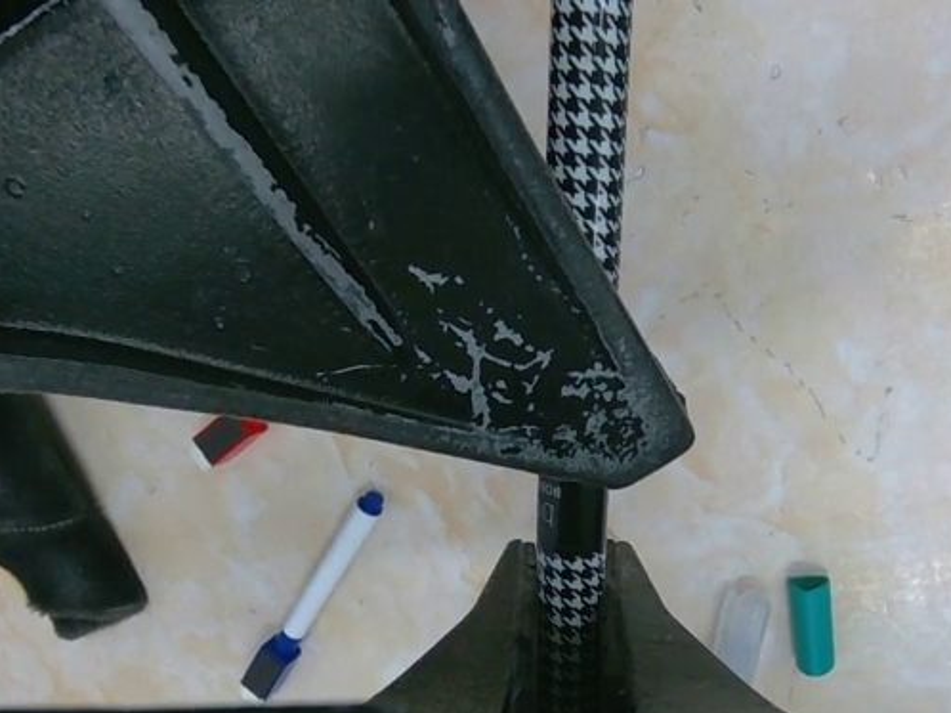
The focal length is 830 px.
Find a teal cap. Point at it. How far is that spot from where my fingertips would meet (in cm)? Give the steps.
Where the fingertips would meet: pixel (574, 566), depth ~ 14.9 cm
Teal cap: pixel (806, 587), depth ~ 25.6 cm
Ahead = object depth - fingertip depth = 25.6 - 14.9 = 10.7 cm
Right of the fingertips ~ 7.2 cm
Down from the fingertips ~ 2.1 cm
Straight-line distance = sqrt(ahead**2 + right**2 + down**2) = sqrt(10.7**2 + 7.2**2 + 2.1**2) = 13.1 cm
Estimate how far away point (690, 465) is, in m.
0.264
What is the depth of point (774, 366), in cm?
24.7
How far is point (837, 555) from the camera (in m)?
0.258
